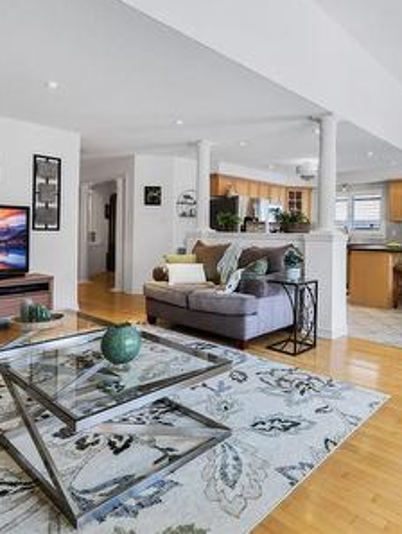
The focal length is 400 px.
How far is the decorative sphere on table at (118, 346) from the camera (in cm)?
202.1
